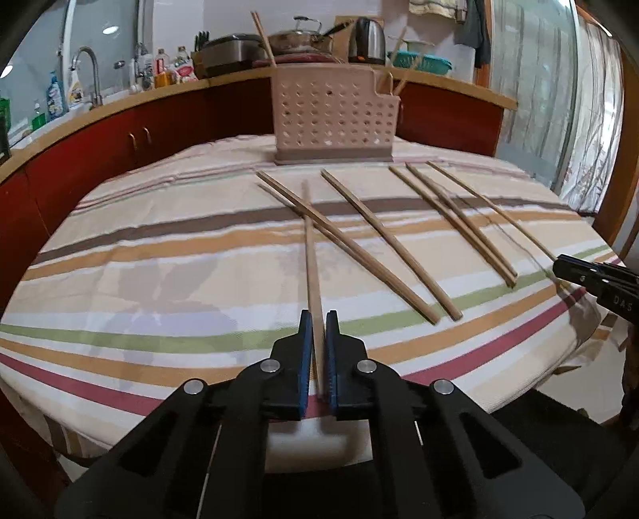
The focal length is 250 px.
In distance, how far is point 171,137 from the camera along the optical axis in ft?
2.262

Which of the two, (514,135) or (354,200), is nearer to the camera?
(354,200)

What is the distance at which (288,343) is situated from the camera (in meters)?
0.095

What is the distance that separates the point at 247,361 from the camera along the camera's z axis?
0.118m

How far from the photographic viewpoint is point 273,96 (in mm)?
269

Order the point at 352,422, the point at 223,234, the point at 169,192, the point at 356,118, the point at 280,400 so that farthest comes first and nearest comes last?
the point at 356,118 > the point at 169,192 > the point at 223,234 > the point at 352,422 > the point at 280,400

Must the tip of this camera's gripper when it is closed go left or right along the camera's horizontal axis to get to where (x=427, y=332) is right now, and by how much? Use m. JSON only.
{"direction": "right", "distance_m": 0.064}

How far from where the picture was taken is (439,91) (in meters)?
0.548

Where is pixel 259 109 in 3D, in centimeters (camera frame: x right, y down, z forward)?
(-22.3, -55.5, 78.4)

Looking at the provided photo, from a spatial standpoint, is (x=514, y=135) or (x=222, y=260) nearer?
(x=222, y=260)

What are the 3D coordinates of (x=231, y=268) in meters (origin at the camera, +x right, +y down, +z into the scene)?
(-0.064, 0.008, 0.171)

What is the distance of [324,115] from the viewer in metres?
0.291

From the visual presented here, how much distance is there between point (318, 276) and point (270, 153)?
28.8 cm

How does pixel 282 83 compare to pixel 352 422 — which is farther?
pixel 282 83

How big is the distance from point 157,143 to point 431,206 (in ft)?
2.777

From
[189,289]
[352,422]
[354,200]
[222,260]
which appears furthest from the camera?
[354,200]

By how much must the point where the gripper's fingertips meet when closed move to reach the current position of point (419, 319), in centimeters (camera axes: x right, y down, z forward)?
(6.2, 0.3, 0.8)

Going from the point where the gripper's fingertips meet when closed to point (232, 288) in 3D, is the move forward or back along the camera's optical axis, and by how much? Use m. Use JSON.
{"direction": "forward", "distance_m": 0.027}

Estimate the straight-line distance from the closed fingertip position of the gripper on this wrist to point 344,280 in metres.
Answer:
0.043

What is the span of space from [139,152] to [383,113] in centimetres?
73.6

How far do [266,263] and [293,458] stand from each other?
0.425ft

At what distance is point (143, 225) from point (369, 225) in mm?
239

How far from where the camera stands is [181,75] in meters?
0.799

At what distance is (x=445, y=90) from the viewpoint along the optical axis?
0.536m

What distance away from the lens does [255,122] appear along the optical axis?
824mm

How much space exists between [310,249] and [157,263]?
0.130m

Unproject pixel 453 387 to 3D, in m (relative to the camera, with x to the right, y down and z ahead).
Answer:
(0.044, 0.042, 0.064)
